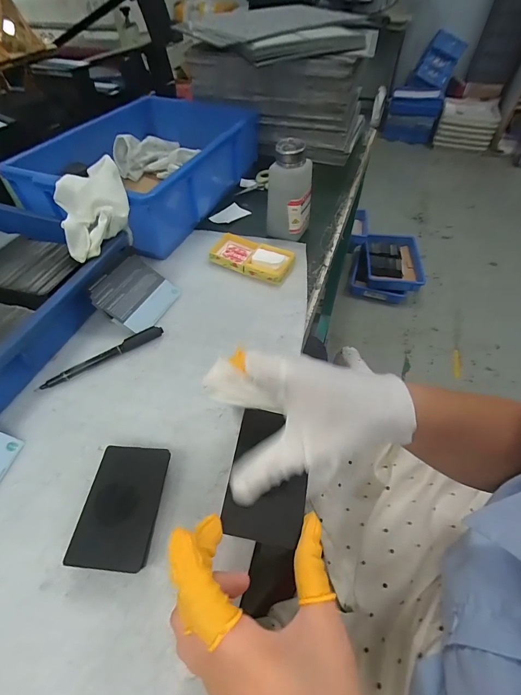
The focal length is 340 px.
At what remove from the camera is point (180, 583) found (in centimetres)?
17.1

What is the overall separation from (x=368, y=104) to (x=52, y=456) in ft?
9.334

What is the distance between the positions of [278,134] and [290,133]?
0.023 m

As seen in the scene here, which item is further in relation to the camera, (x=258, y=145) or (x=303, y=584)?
(x=258, y=145)

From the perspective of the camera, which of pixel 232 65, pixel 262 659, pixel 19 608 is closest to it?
pixel 262 659

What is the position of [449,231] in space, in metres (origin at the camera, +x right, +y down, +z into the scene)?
(0.992, -0.605, 1.763)

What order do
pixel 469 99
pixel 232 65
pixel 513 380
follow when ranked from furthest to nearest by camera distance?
pixel 469 99, pixel 513 380, pixel 232 65

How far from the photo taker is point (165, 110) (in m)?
0.616

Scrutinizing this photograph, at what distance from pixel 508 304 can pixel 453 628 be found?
1.587 metres

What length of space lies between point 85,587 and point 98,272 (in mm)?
292

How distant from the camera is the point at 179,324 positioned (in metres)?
0.398

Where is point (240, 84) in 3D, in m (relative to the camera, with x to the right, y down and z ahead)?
(-0.033, -0.440, 0.564)

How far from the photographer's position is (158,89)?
0.778m

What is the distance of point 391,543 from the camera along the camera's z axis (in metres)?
0.402

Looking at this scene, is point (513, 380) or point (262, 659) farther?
point (513, 380)

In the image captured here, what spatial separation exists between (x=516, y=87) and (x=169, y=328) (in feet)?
8.563

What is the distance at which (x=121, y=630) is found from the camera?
228 mm

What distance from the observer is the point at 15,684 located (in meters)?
0.210

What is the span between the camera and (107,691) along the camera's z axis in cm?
20.9

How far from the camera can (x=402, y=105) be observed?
6.751ft

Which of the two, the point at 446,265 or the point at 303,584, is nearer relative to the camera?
the point at 303,584

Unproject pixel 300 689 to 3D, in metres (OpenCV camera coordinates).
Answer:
(0.018, 0.155, 0.152)

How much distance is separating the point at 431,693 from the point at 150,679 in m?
0.210
